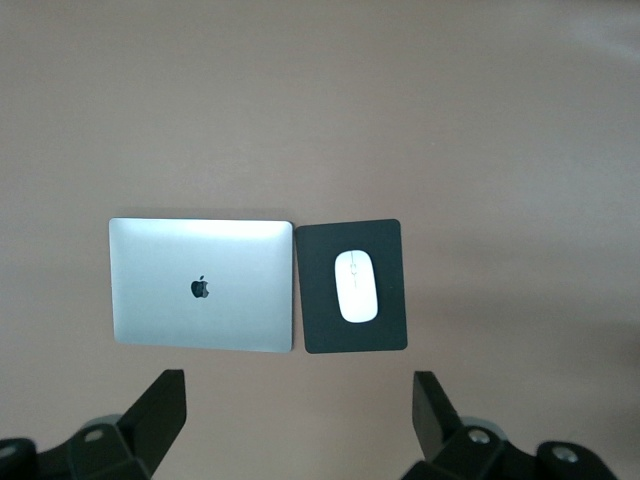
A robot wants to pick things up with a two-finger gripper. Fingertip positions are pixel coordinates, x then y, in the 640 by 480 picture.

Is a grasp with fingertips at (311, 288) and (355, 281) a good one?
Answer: No

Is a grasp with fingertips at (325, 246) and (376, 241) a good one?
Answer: No

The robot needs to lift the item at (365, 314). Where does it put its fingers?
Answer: [[331, 288], [381, 282]]

